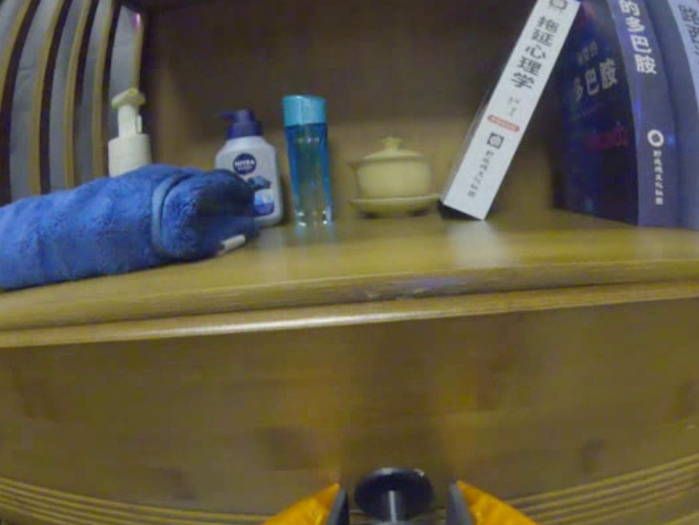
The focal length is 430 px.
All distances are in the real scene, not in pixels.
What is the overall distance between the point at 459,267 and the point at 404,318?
0.03 m

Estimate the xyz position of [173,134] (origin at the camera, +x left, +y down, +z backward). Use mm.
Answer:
(212, -182, -470)

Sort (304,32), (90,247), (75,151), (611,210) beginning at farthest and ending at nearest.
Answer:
(304,32) > (75,151) > (611,210) > (90,247)

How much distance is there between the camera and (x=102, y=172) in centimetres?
37.9

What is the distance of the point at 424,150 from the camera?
46.7 centimetres

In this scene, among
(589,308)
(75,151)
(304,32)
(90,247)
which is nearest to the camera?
(589,308)

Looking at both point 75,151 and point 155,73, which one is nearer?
point 75,151

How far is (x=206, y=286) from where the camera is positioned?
0.15m

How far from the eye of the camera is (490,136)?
297 mm

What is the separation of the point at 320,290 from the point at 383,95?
1.289ft

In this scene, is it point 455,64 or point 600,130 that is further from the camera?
point 455,64

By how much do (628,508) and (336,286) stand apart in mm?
168

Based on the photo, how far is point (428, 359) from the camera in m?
0.13

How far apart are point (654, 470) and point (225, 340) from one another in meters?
0.18

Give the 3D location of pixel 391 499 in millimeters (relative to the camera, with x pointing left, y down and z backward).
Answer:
(-13, 92, -126)

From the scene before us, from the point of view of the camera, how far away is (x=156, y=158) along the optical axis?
1.561ft

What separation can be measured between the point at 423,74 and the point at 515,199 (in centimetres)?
19.6

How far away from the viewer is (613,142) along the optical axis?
0.880 feet

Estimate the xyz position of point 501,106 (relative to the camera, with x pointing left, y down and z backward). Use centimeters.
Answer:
(-10.7, -13.8, -29.1)

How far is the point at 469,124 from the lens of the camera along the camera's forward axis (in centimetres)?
45.8

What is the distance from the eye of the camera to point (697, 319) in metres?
0.12

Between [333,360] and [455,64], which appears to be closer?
[333,360]
